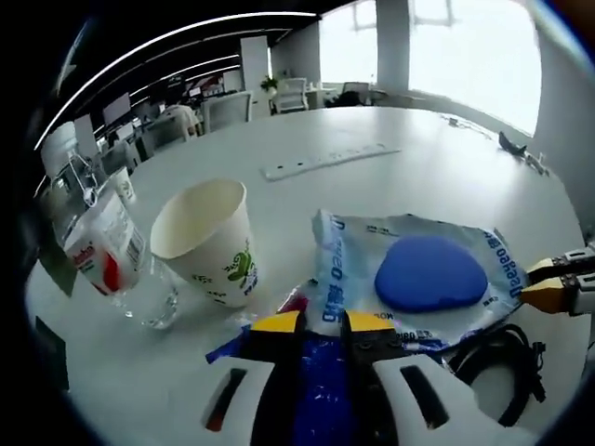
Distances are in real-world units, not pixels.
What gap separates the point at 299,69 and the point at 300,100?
216.3cm

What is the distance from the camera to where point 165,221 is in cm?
10.4

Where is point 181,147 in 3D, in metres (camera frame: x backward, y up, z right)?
(-0.561, 0.306, -0.503)

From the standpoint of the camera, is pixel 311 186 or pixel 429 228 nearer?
pixel 429 228

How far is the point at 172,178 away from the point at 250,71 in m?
5.323

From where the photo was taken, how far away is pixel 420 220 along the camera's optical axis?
18.3 cm

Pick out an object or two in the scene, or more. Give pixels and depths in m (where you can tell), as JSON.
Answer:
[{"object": "upright white paper cup", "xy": [205, 240], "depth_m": 0.084}, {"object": "looped black cable", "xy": [498, 358]}, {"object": "white carton", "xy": [103, 246]}, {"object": "white table", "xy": [446, 158], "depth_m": 0.363}, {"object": "clear glass", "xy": [152, 297]}, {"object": "clear plastic bag", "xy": [409, 268]}]

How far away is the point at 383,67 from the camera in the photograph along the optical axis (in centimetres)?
205.2

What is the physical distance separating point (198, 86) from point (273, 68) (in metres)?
2.114

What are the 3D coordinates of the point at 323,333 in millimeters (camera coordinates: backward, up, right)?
(-106, -62, 4)

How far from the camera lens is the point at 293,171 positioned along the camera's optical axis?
307 mm

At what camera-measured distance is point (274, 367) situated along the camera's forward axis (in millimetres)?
61

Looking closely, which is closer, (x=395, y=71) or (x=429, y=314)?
(x=429, y=314)

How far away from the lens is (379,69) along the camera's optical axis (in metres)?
2.126

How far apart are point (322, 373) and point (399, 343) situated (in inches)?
1.75

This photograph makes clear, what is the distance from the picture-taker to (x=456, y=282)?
127mm

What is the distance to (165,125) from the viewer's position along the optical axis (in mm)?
1317

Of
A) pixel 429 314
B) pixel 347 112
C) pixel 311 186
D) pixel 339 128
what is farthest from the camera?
pixel 347 112
